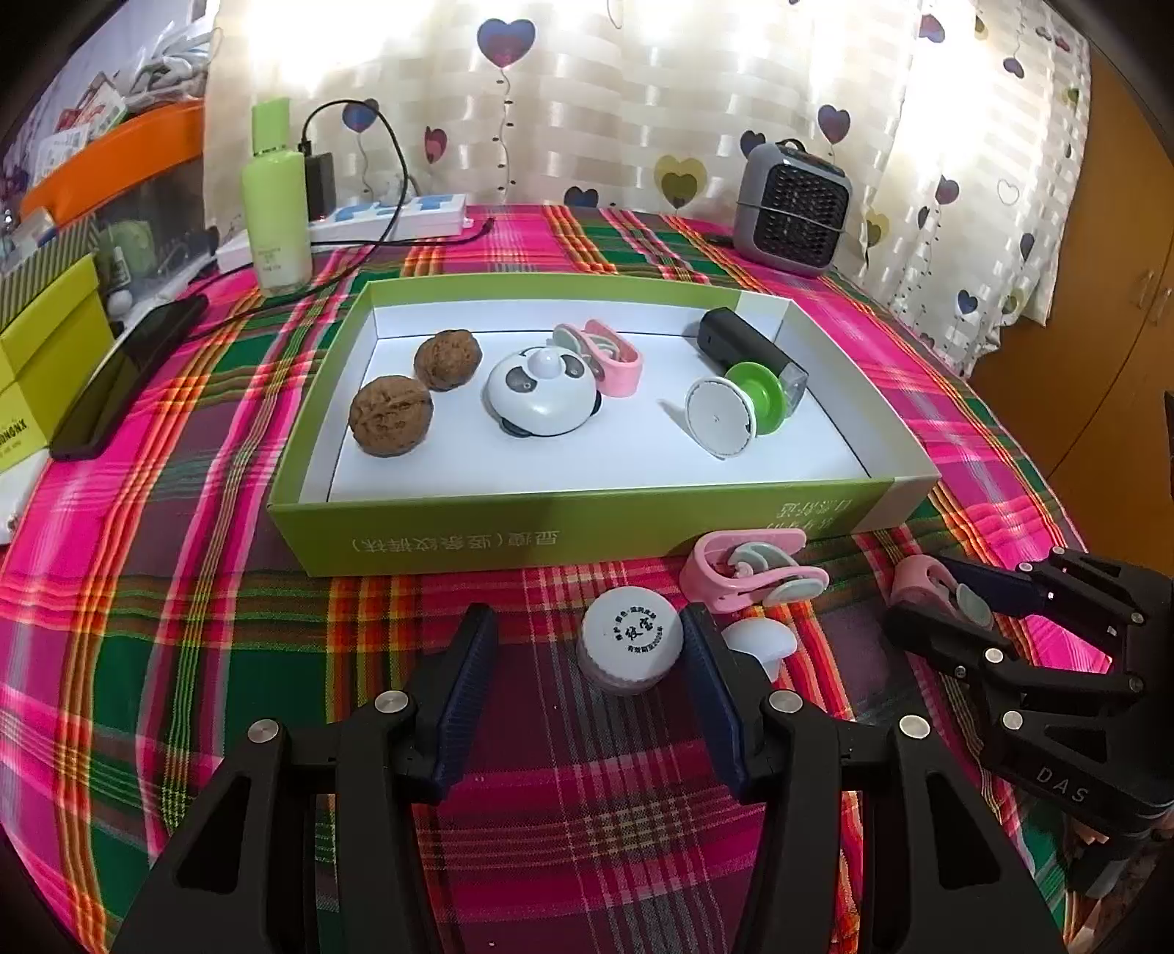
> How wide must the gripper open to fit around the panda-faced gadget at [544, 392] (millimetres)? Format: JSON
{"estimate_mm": 43}
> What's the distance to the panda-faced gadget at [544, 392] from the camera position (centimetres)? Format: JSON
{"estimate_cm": 17.0}
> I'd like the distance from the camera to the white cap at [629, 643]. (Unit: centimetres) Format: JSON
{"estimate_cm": 11.0}
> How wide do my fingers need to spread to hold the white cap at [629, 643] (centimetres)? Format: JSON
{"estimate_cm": 2.6}
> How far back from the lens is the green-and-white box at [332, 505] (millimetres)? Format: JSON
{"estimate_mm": 101}
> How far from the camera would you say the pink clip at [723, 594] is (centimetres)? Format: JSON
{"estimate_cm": 12.8}
